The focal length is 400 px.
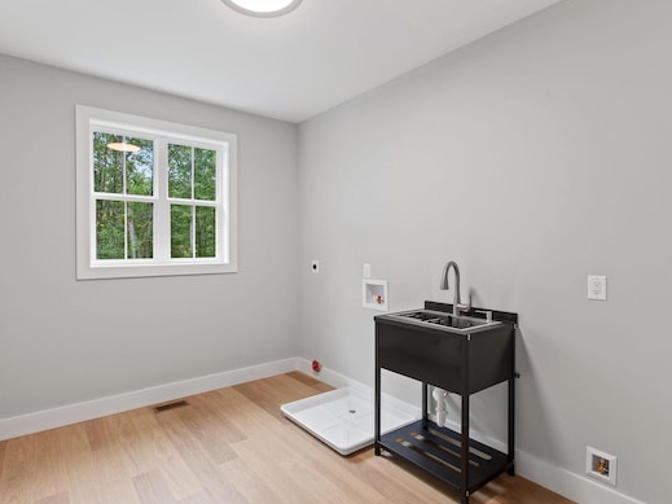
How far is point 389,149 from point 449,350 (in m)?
1.61

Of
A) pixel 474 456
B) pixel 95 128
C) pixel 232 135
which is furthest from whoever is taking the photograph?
pixel 232 135

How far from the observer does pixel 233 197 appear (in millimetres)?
3565

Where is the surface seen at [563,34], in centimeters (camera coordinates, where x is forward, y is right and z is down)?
(211, 116, -111)

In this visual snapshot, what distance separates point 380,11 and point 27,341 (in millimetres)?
3022

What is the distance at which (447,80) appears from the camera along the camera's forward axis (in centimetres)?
264

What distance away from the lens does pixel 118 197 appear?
3.00 metres

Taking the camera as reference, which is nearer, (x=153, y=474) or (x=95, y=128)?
(x=153, y=474)

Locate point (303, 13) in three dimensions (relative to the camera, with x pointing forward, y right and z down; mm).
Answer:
(2105, -179, -1276)

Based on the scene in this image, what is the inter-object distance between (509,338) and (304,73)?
2192 millimetres

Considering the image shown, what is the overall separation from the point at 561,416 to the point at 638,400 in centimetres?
36

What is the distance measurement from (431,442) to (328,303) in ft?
4.95

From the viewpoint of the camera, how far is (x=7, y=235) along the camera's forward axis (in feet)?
8.04

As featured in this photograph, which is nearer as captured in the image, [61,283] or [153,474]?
[153,474]

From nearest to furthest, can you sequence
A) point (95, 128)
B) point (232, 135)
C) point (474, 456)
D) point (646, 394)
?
point (646, 394), point (474, 456), point (95, 128), point (232, 135)

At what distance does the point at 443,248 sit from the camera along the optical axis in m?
2.67

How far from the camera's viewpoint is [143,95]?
3014mm

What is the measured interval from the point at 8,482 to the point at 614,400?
3.11 metres

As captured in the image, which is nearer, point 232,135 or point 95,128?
point 95,128

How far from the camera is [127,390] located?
2.96 metres

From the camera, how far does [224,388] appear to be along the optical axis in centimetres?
345

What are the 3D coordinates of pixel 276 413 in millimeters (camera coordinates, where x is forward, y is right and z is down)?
(2958, -457, 1219)

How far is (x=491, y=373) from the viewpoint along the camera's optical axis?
7.05 ft
